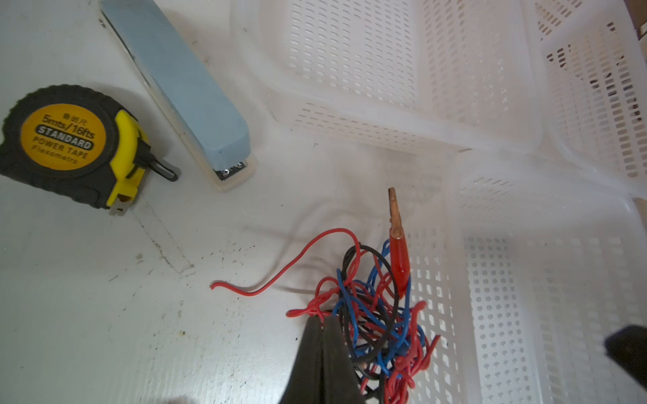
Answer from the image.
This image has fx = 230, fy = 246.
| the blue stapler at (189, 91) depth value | 14.9 cm |
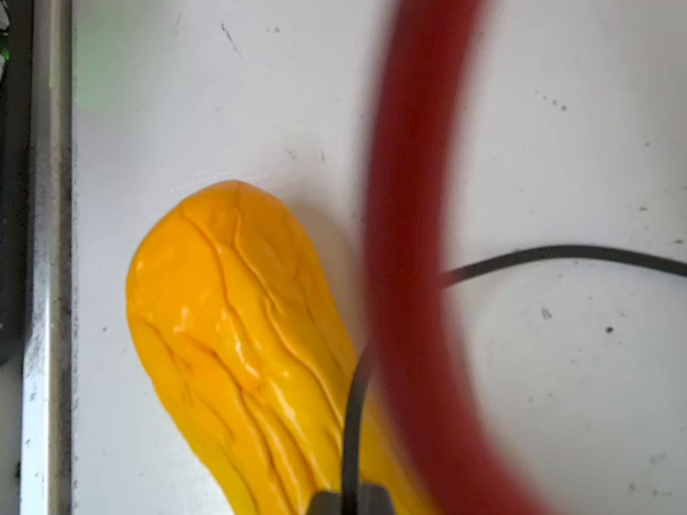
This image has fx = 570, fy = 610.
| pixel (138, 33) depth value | 19.6 cm |
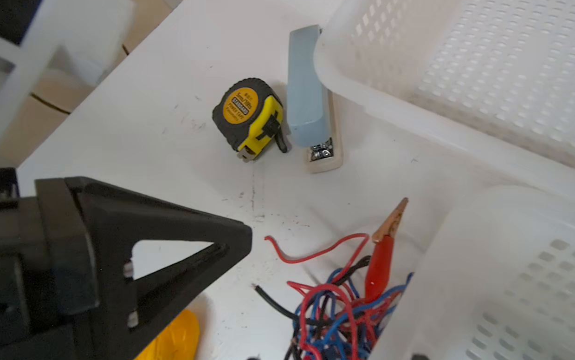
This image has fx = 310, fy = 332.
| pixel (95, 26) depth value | 11.0 cm |
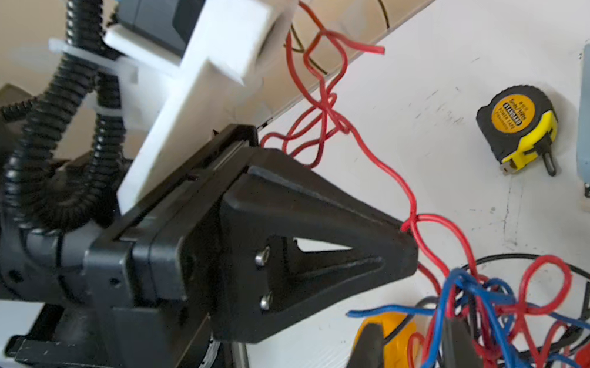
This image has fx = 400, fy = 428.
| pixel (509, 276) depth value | 30.5 cm |
